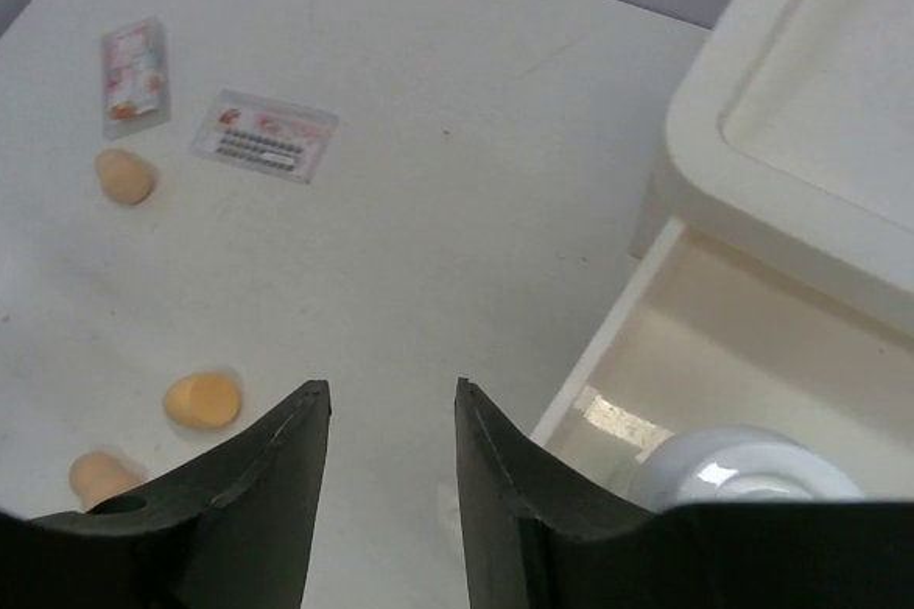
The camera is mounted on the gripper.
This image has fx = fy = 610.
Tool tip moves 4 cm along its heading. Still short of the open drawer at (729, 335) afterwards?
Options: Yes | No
Yes
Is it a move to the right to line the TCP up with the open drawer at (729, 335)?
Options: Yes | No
Yes
